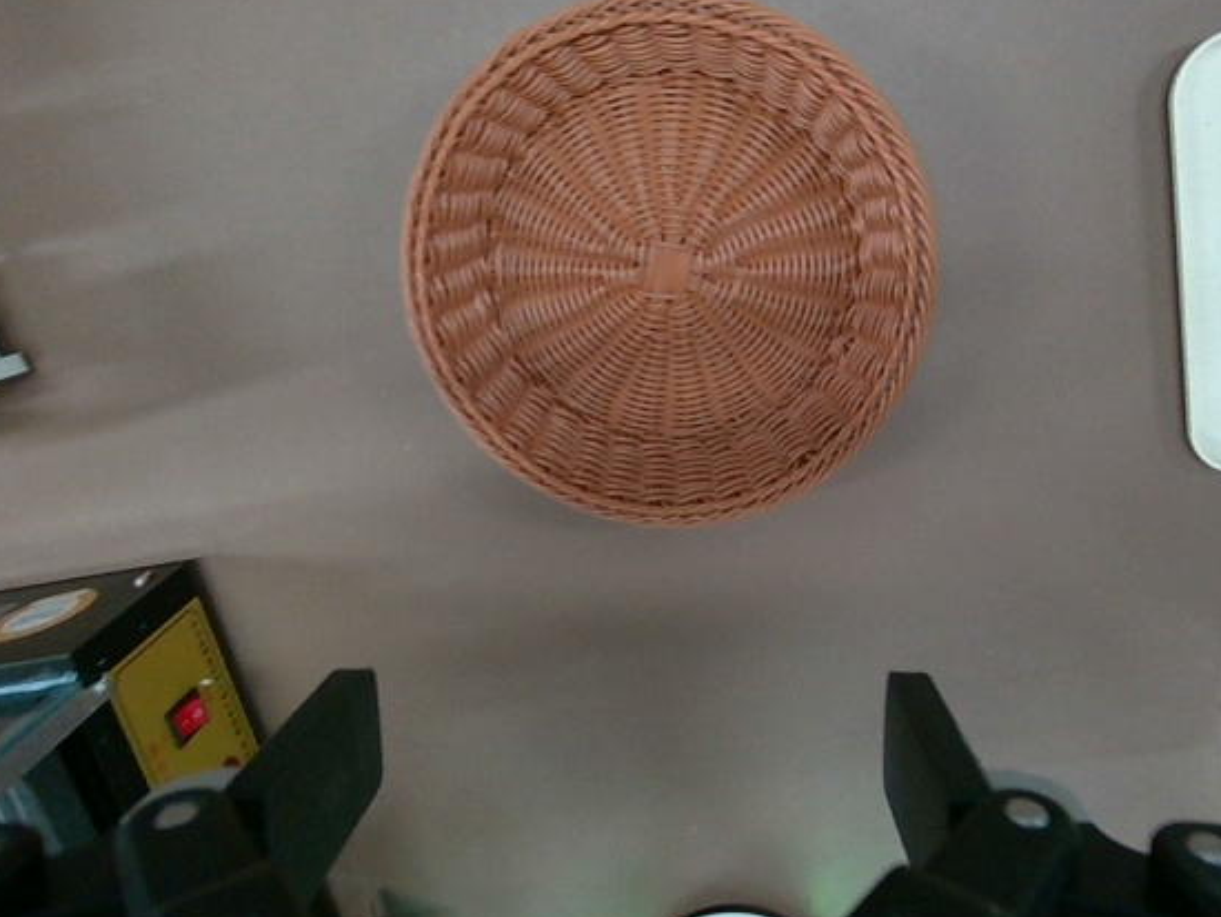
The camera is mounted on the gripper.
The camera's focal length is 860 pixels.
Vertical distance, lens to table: 53 centimetres
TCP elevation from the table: 39 centimetres
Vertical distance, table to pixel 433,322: 5 centimetres
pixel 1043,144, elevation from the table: 0 centimetres
